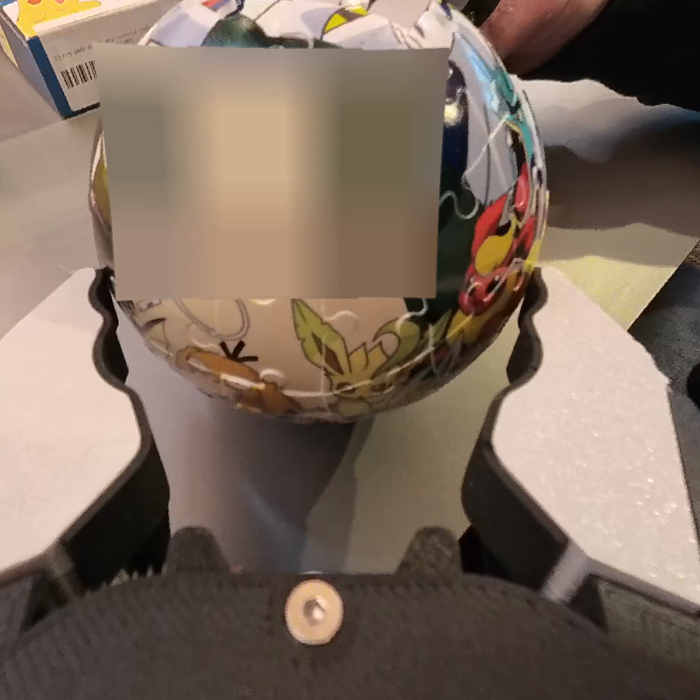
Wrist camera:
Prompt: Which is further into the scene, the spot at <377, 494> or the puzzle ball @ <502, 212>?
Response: The spot at <377, 494>

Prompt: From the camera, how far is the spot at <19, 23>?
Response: About 19.3 centimeters

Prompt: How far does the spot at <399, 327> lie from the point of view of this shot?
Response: About 9.6 centimeters

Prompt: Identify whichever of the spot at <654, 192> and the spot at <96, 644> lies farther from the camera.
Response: The spot at <654, 192>

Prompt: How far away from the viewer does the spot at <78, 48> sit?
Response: About 21.0 centimeters

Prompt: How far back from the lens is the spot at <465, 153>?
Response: About 8.7 centimeters

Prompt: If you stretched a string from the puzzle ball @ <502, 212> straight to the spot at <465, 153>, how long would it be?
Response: About 1.6 centimeters

